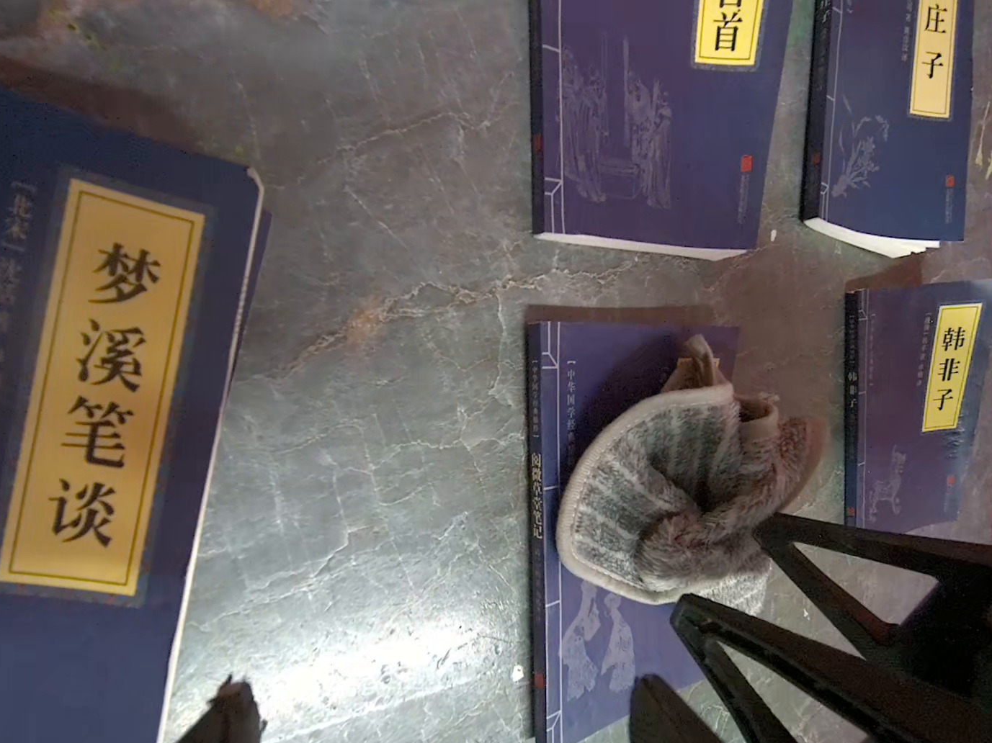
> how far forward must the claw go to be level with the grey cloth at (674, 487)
Around 14.0 cm
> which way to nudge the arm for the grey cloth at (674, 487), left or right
Right
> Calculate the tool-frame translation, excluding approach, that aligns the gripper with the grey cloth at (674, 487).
11.4 cm to the right, 4.5 cm down
